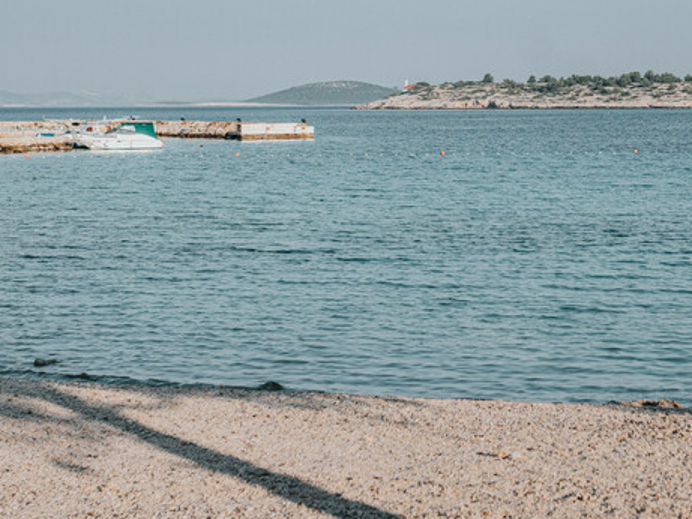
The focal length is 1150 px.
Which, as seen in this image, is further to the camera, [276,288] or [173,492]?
[276,288]

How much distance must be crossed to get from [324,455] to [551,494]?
220 cm

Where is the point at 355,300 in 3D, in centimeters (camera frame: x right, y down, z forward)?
(22, 81, 2311)

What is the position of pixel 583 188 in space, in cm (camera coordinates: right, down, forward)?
(1123, -335, 5351)

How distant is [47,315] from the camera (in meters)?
22.2

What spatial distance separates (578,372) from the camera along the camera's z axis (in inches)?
643

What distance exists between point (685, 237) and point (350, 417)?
23.4 metres

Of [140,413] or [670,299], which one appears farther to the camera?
[670,299]

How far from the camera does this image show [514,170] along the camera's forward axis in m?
68.8

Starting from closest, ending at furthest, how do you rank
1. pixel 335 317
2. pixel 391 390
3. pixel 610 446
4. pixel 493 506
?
1. pixel 493 506
2. pixel 610 446
3. pixel 391 390
4. pixel 335 317

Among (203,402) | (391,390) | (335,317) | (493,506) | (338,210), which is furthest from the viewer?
(338,210)

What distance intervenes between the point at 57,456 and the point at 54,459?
0.10 meters

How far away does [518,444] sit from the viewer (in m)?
10.1

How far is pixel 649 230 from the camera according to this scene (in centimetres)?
3507

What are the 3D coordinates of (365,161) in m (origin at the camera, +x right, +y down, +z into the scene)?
(1.44, -6.79, 79.86)

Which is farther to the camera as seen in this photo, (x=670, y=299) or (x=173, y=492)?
(x=670, y=299)

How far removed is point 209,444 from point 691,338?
10.6 meters

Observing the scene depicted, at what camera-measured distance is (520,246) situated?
103 feet

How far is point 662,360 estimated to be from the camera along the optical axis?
16.8 metres

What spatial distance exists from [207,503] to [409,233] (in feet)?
89.1

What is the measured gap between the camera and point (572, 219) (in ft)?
127

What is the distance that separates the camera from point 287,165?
2915 inches

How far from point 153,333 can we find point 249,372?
3630mm
